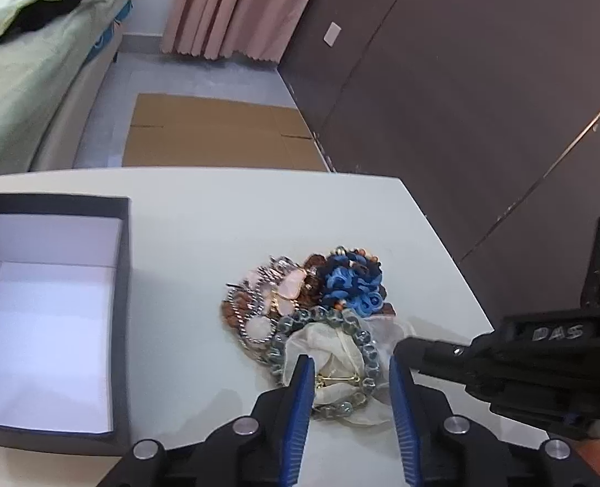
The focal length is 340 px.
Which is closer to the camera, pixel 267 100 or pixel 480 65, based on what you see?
pixel 480 65

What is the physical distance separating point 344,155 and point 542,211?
70.2cm

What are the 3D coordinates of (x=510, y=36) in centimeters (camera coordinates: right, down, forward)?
(43.2, -47.8, 53.5)

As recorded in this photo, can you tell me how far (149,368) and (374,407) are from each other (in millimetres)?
130

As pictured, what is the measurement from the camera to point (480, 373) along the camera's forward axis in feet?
0.41

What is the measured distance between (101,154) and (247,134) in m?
0.52

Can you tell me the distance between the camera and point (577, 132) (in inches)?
17.15

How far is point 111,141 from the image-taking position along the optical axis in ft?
3.00

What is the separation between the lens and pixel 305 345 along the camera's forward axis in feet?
0.58

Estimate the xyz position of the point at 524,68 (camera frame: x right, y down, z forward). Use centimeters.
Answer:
(44.0, -38.1, 51.8)

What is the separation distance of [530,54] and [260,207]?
0.66m

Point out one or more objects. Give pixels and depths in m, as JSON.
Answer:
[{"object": "white rectangular table", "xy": [221, 216], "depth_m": 0.254}, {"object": "sheer cream fabric pouch", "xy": [339, 360], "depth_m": 0.175}]

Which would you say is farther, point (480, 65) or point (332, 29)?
point (332, 29)

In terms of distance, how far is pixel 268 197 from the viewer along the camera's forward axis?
285mm

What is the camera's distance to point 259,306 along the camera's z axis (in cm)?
20.6

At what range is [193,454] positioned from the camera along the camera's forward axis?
0.229ft

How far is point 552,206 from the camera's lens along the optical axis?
493 millimetres

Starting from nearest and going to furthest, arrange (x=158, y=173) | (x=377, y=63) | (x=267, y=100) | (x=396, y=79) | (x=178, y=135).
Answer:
(x=158, y=173) → (x=396, y=79) → (x=377, y=63) → (x=178, y=135) → (x=267, y=100)
